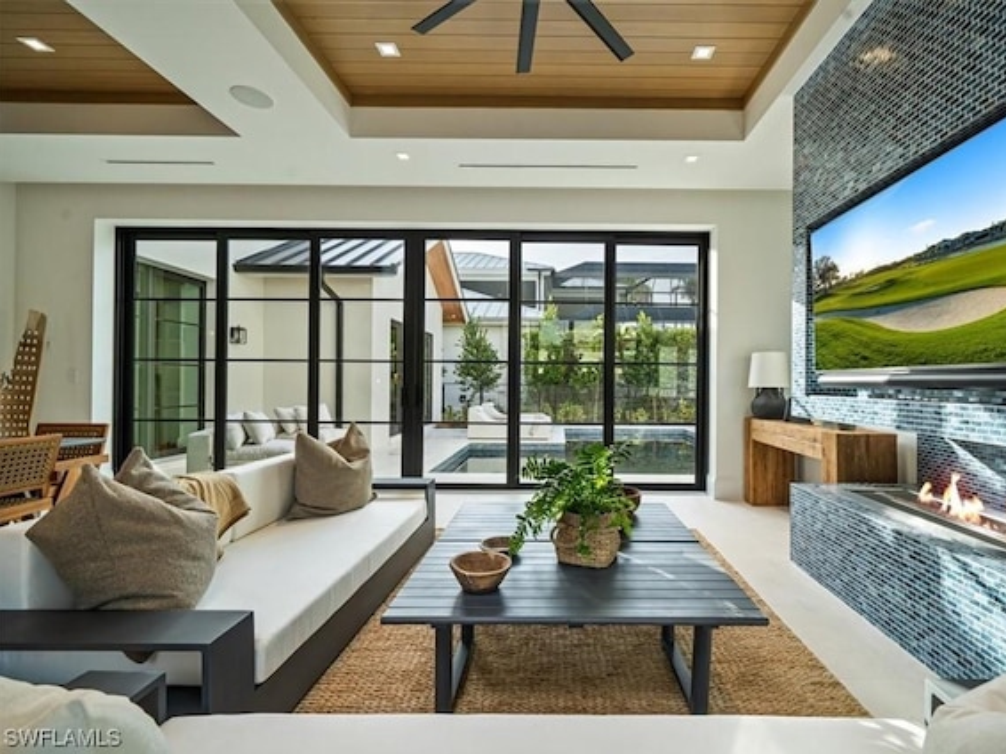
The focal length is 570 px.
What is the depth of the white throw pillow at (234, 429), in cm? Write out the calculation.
Opposite edges: (235, 412), (235, 451)
Actual size ≈ 38.6 cm
Size in the image = 451 − 412 = 39 px
Distance = focal length × actual size / size in the image = 570 × 38.6 / 39 = 564.2 cm
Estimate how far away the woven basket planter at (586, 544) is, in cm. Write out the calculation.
Opposite edges: (552, 540), (622, 540)
Actual size ≈ 26.5 cm
Size in the image = 622 − 552 = 70 px
Distance = focal length × actual size / size in the image = 570 × 26.5 / 70 = 215.8 cm
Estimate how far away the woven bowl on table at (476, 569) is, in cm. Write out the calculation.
Opposite edges: (448, 564), (512, 564)
Actual size ≈ 22.0 cm
Size in the image = 512 − 448 = 64 px
Distance = focal length × actual size / size in the image = 570 × 22.0 / 64 = 195.9 cm
